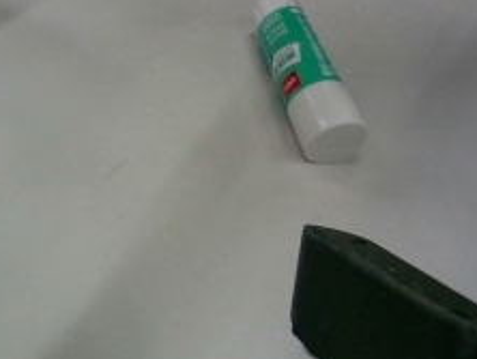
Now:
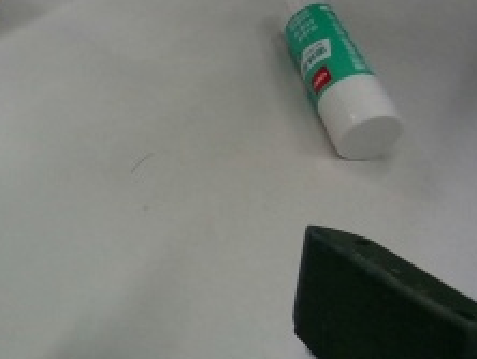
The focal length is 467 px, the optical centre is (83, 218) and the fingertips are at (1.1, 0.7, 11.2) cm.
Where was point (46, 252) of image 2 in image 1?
[30, 257]
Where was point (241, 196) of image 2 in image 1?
[214, 201]
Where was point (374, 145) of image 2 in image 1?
[341, 149]
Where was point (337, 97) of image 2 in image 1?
[306, 102]
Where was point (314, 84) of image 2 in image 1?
[284, 88]
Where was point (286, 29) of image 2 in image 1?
[258, 30]
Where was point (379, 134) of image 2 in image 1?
[344, 140]
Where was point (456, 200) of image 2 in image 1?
[417, 202]
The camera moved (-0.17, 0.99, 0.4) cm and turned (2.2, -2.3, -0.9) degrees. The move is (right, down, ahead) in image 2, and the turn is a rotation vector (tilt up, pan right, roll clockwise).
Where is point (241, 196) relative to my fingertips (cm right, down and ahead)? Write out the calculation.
Same point in image 1: (214, 201)
Lens distortion: small
With the camera's turn undone = (214, 201) rotated by (-2.2, 2.3, 0.9) degrees = (234, 221)
Disparity in y = 221 − 196 = 25 px
Pixels from centre = 221 − 218 = 3 px
Depth = (focal length × move down − pixels from centre × move ahead) ÷ disparity = (467 × 0.99 − 3 × 0.4) ÷ 25 = (462.33 − 1.2) ÷ 25 = 461.13 ÷ 25 = 18.4 cm
Right of the camera = (x − centre x) × depth ÷ focal length = (241 − 83) × 18.4 ÷ 467 = 6.2 cm
Down from the camera = (y − centre y) × depth ÷ focal length = (196 − 218) × 18.4 ÷ 467 = -0.9 cm
Offset = (right, down, depth) − fingertips = (6.2, -0.9, 18.4) − (1.1, 0.7, 11.2) = (5.1, -1.6, 7.2) cm
Would closing now pinch that exact spot? no
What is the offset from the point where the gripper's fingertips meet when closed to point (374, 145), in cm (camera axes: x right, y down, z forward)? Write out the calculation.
Same point in image 1: (341, 149)
Lens distortion: small
With the camera's turn undone = (341, 149) rotated by (-2.2, 2.3, 0.9) degrees = (366, 170)
Disparity in y = 170 − 145 = 25 px
Pixels from centre = 170 − 218 = -48 px
Depth = (focal length × move down − pixels from centre × move ahead) ÷ disparity = (467 × 0.99 − (-48) × 0.4) ÷ 25 = (462.33 − (-19.2)) ÷ 25 = 481.53 ÷ 25 = 19.3 cm
Right of the camera = (x − centre x) × depth ÷ focal length = (374 − 83) × 19.3 ÷ 467 = 12.0 cm
Down from the camera = (y − centre y) × depth ÷ focal length = (145 − 218) × 19.3 ÷ 467 = -3.0 cm
Offset = (right, down, depth) − fingertips = (12.0, -3.0, 19.3) − (1.1, 0.7, 11.2) = (10.9, -3.7, 8.1) cm
Would closing now pinch that exact spot? no
